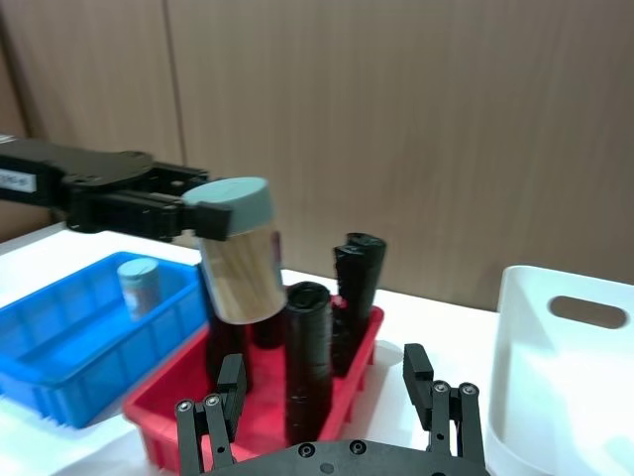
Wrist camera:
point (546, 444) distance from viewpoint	38 centimeters
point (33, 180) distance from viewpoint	20 centimeters
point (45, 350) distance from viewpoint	49 centimeters
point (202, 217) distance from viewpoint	20 centimeters
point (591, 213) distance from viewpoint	49 centimeters
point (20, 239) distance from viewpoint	81 centimeters
